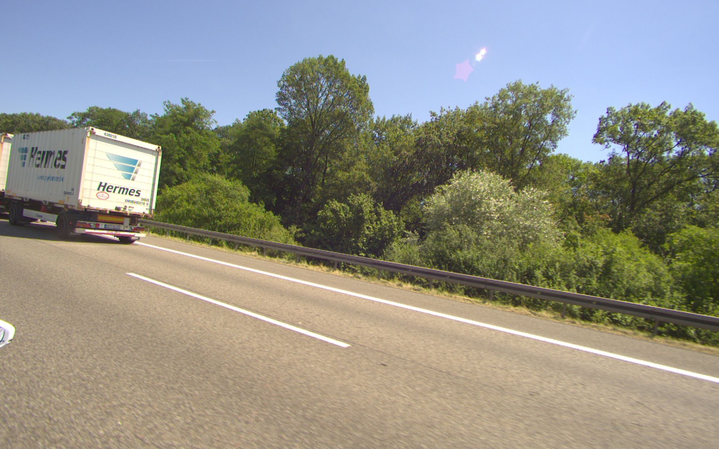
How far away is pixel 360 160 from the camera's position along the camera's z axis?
46.5 meters

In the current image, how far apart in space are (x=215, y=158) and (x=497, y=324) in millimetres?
66749

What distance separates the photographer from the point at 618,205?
39.9 metres

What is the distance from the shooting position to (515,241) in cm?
1400

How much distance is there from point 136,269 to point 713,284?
689 inches

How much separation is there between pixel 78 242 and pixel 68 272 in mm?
5989

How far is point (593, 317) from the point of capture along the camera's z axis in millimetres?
11620

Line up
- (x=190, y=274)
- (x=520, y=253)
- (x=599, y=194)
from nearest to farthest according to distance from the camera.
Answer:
(x=190, y=274) < (x=520, y=253) < (x=599, y=194)

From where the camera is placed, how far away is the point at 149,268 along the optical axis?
30.9 feet

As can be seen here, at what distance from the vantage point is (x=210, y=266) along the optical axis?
11.3m

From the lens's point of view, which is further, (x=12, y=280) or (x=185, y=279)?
(x=185, y=279)

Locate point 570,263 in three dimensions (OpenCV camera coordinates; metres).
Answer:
(7.51, 1.01, 13.26)

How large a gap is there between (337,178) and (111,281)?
38.7 m

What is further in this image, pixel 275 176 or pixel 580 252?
pixel 275 176

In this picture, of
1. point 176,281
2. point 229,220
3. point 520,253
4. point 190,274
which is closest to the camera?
point 176,281

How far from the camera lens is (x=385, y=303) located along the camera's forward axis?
9.35 meters

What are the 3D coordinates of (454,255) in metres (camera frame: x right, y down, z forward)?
(3.87, 0.84, 15.31)

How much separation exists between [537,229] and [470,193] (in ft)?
11.0

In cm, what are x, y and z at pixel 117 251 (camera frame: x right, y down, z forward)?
(-808, 53, 1226)

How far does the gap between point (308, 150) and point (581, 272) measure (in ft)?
128

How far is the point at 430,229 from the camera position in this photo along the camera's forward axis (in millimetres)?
19397

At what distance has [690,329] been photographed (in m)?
10.7

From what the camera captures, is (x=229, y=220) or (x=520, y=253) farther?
(x=229, y=220)
